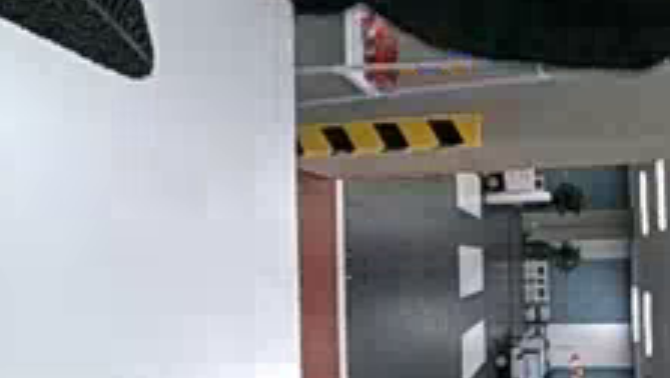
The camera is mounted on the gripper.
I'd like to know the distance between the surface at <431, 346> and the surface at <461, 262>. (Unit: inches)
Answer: 67.5 in
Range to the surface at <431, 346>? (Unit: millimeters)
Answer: 5108 mm
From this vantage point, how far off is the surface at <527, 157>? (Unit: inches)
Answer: 98.1 in
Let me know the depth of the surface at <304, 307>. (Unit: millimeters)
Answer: 2739 mm
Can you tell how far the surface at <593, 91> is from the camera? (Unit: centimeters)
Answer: 199.6 cm
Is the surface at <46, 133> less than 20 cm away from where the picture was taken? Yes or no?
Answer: no
